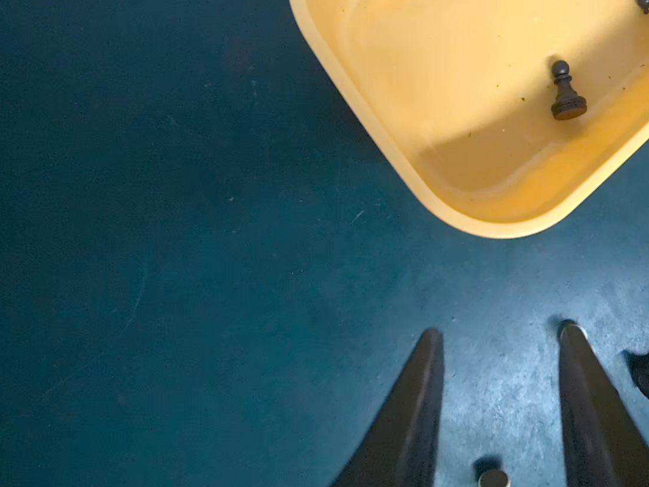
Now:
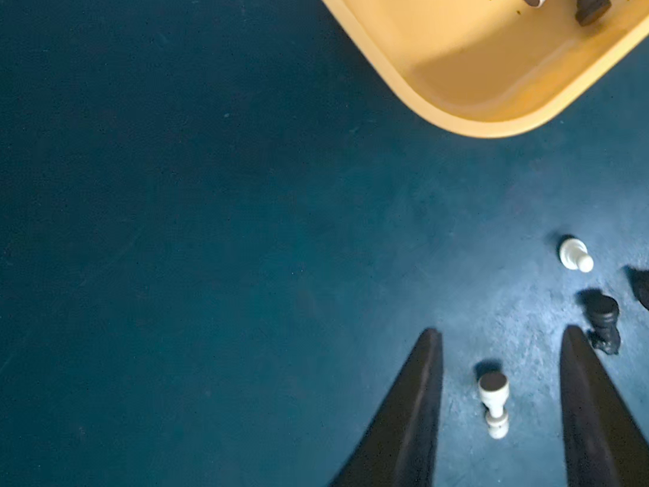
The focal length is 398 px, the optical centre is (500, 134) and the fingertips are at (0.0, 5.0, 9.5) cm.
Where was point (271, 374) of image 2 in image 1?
[258, 478]
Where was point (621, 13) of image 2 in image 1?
[619, 102]
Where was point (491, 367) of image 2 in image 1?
[491, 463]
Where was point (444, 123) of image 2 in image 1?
[452, 220]
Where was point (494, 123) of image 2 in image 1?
[502, 224]
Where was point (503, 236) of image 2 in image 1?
[505, 321]
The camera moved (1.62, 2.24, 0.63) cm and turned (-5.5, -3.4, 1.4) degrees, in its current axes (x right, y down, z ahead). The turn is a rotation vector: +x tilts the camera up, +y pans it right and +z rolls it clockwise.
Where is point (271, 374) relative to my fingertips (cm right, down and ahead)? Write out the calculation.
In image 1: (258, 478)
Lens distortion: small
Without the rotation = (258, 478) rotated by (5.5, 3.4, -1.4) degrees = (312, 412)
Disparity in x = 312 − 271 = 41 px
Pixels from centre = 312 − 500 = -188 px
Depth = (focal length × move right − pixels from centre × move ahead) / disparity = (398 × 1.62 − (-188) × 0.63) / 41 = (644.76 − (-118.44)) / 41 = 763.2 / 41 = 18.6 cm
Right of the camera ≈ -10.7 cm
Down from the camera ≈ 10.5 cm
From the fingertips = (right, down, depth) − fingertips = (-10.7, 10.5, 18.6) − (0.0, 5.0, 9.5) = (-10.7, 5.5, 9.1) cm
Between the fingers? no
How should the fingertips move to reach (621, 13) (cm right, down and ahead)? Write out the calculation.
In image 1: (619, 102)
Lens distortion: small, but non-square pixels can throw off triangulation
Estimated depth ≈ 23.1 cm
Right of the camera ≈ 7.0 cm
Down from the camera ≈ -6.6 cm
From the fingertips = (right, down, depth) − fingertips = (7.0, -6.6, 23.1) − (0.0, 5.0, 9.5) = (7.0, -11.6, 13.6) cm
Between the fingers? no
